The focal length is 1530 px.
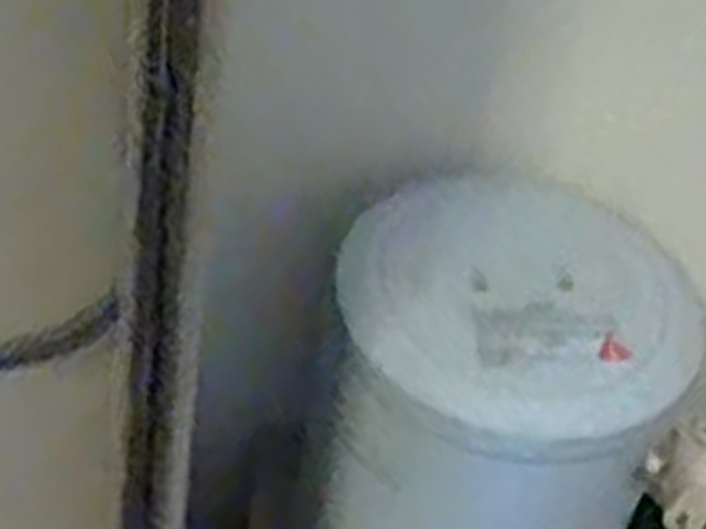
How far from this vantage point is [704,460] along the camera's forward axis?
2.445ft

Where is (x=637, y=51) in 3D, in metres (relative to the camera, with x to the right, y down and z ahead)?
(0.114, -0.086, 0.637)

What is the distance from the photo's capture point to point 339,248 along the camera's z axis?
64.7 centimetres

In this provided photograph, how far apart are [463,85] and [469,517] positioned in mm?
176

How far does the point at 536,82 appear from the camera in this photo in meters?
0.64

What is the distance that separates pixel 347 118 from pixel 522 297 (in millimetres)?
101

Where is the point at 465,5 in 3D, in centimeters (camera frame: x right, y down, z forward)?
(4.3, -10.1, 60.7)

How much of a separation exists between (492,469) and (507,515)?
30mm

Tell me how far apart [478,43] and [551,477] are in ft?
0.57

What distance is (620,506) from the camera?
2.131 feet

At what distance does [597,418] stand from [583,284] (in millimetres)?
64

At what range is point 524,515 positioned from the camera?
627 millimetres

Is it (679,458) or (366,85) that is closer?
(366,85)

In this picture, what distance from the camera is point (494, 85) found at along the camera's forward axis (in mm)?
636

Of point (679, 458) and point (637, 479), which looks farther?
point (679, 458)

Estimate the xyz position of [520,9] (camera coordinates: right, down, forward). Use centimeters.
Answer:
(6.5, -10.0, 61.4)

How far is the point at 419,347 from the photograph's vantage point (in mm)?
610

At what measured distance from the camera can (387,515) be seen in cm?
64.6

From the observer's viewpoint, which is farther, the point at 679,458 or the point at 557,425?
the point at 679,458

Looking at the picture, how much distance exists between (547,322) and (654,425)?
5.7 centimetres

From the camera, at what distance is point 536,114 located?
648mm
